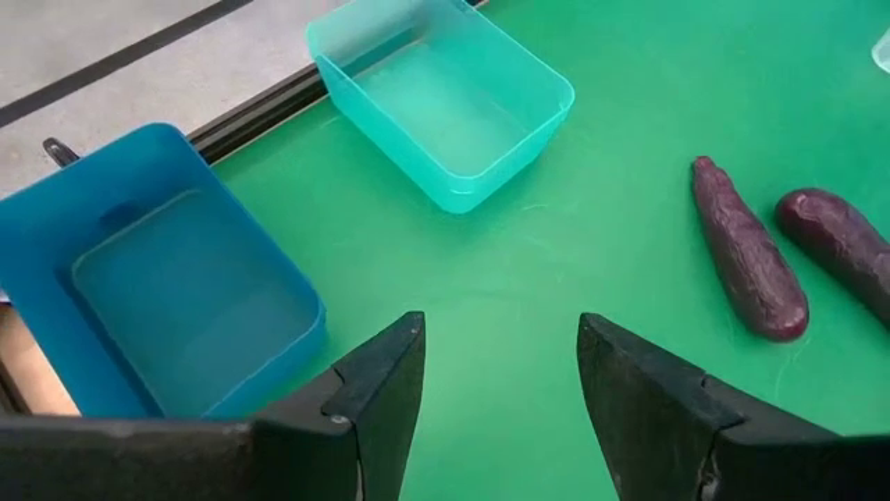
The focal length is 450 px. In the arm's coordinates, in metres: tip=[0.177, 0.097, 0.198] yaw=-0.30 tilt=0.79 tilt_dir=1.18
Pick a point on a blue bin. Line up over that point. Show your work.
Blue bin: at (168, 305)
Where the gripper would land: (437, 415)
Offset right in the image ≈ -0.183 m
Offset up in the image ≈ 0.068 m
Image right, in the arm's axes = (cos(yaw), sin(yaw)) = (cos(-0.30), sin(-0.30)) = (0.955, -0.296)
Image up, in the arm's axes = (-sin(yaw), cos(yaw)) = (0.296, 0.955)
Move = offset right × image right + offset up × image up = -0.183 × (0.955, -0.296) + 0.068 × (0.296, 0.955) = (-0.155, 0.119) m
Target = tip + move = (0.177, 0.097) + (-0.155, 0.119) = (0.022, 0.216) m
Length of the move = √((-0.155)² + 0.119²) = 0.195 m
Lined up already (within 0.02 m)? 0.195 ≥ 0.02, so no
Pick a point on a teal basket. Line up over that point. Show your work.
Teal basket: at (442, 89)
Where the gripper would land: (437, 415)
Offset right in the image ≈ 0.002 m
Offset up in the image ≈ 0.273 m
Image right, in the arm's axes = (cos(yaw), sin(yaw)) = (cos(-0.30), sin(-0.30)) = (0.955, -0.296)
Image up, in the arm's axes = (-sin(yaw), cos(yaw)) = (0.296, 0.955)
Move = offset right × image right + offset up × image up = 0.002 × (0.955, -0.296) + 0.273 × (0.296, 0.955) = (0.083, 0.260) m
Target = tip + move = (0.177, 0.097) + (0.083, 0.260) = (0.260, 0.357) m
Length of the move = √(0.083² + 0.260²) = 0.273 m
Lined up already (within 0.02 m)? 0.273 ≥ 0.02, so no
